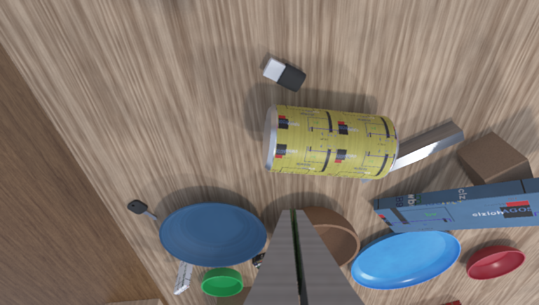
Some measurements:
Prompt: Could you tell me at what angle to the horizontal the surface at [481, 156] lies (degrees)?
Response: 90

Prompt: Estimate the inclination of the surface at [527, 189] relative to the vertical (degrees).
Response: 1

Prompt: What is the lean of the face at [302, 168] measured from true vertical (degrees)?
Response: 72

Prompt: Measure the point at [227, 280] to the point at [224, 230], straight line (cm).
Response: 15

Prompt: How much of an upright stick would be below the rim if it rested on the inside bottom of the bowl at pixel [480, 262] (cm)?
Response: 2

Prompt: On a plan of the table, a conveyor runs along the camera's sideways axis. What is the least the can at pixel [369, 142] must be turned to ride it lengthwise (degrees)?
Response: 8

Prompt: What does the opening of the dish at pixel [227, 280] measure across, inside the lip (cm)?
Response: 7

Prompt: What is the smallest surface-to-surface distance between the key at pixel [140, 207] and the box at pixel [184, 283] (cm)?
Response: 9

